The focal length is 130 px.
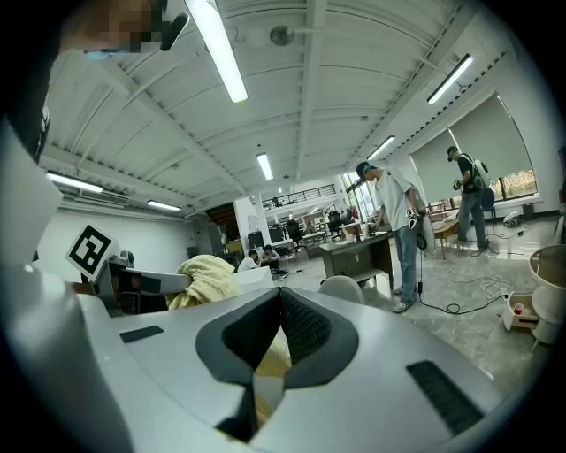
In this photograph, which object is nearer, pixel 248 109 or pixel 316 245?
pixel 248 109

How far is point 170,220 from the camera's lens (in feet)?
13.186

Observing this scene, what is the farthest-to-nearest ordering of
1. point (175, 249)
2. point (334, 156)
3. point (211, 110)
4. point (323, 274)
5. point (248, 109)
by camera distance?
point (175, 249) → point (334, 156) → point (323, 274) → point (248, 109) → point (211, 110)

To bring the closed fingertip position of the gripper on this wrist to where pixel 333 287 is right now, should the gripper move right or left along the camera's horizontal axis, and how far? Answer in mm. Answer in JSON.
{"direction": "right", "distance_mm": 240}

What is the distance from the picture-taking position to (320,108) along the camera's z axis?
5.615ft

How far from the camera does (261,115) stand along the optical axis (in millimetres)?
1685

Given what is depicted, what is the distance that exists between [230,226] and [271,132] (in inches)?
149.82

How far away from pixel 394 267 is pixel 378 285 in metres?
0.567

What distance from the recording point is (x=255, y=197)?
168.40 inches

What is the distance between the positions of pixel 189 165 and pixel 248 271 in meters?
2.413

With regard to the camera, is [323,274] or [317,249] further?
[317,249]

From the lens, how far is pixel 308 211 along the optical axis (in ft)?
17.128

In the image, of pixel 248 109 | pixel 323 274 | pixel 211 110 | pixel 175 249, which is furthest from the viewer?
pixel 175 249

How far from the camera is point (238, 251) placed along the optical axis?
433.2 centimetres

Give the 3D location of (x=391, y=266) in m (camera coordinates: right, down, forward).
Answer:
(1.299, 0.509, 1.313)

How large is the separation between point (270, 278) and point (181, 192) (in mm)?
3409

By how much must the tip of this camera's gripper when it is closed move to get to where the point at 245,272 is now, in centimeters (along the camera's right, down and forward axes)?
(-60.0, 72.8, 193.5)

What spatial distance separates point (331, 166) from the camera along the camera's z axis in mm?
4086

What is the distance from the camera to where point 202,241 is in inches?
192.16

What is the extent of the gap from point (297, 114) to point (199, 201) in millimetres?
3970

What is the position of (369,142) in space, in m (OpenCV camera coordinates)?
(2.142, -2.055, 2.688)

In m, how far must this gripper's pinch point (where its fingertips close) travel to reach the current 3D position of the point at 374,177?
1.695

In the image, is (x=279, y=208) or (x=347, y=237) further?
(x=279, y=208)

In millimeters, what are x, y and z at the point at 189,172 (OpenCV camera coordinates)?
(-2101, -1158, 2547)

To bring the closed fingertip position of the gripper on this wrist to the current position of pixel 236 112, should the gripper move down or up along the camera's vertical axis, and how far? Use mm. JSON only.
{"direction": "up", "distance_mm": 1639}

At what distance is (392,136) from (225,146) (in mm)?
3516

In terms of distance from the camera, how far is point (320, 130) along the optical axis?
228.2 centimetres
